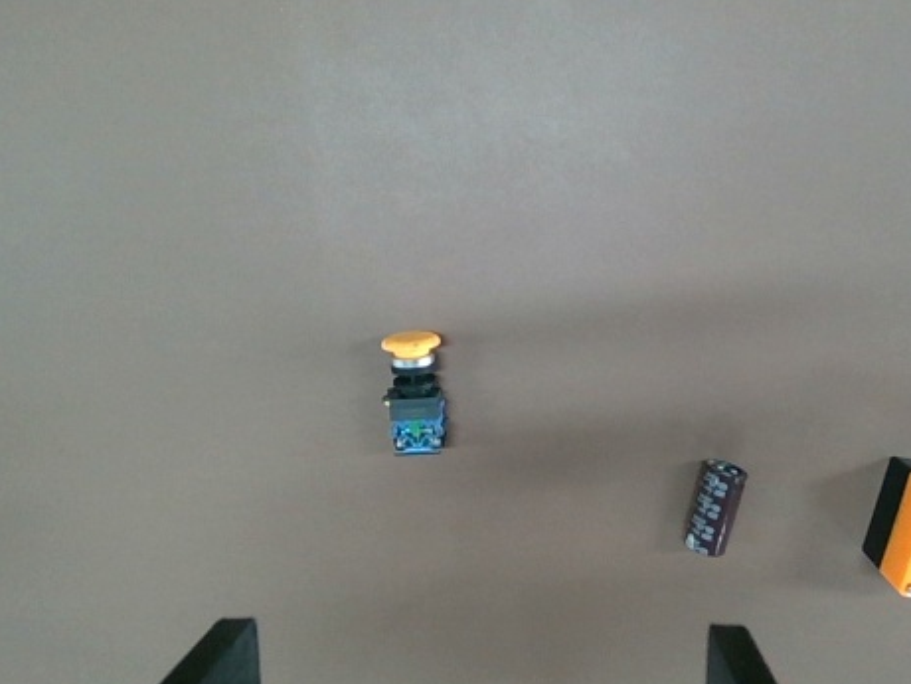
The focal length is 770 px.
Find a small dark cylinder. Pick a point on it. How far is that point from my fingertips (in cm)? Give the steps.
Where the fingertips would meet: pixel (490, 643), depth ≈ 16.4 cm
Small dark cylinder: pixel (718, 495), depth ≈ 52.0 cm
Ahead = object depth - fingertip depth = 52.0 - 16.4 = 35.6 cm
Right of the fingertips ≈ 13.2 cm
Down from the fingertips ≈ 2.9 cm
Total distance = √(ahead² + right² + down²) = √(35.6² + 13.2² + 2.9²) = 38.1 cm
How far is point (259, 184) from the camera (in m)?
0.504
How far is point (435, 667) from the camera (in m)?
0.580
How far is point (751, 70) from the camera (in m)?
0.486
